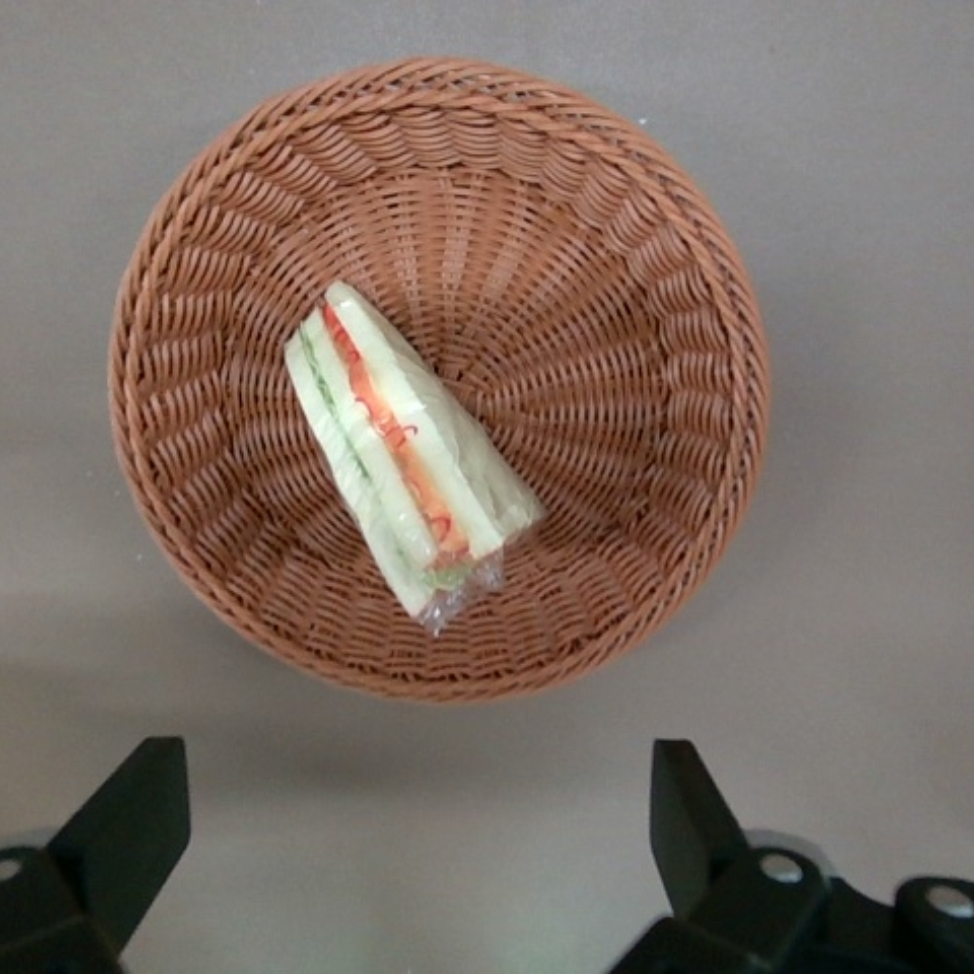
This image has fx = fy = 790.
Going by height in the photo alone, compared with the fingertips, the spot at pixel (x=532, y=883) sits lower.
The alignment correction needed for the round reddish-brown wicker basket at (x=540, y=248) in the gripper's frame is 3.9 cm right and 13.2 cm up.
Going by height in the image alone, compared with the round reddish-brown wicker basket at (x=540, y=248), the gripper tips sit lower.
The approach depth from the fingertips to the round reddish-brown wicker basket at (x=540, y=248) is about 22.2 cm.
